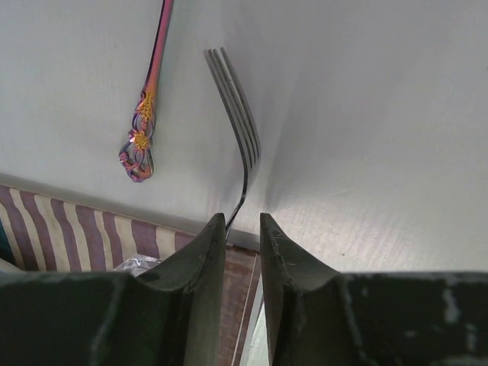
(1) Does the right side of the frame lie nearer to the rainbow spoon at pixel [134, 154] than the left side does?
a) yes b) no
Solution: b)
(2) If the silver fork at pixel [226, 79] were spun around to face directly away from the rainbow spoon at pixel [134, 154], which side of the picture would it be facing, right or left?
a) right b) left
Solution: a)
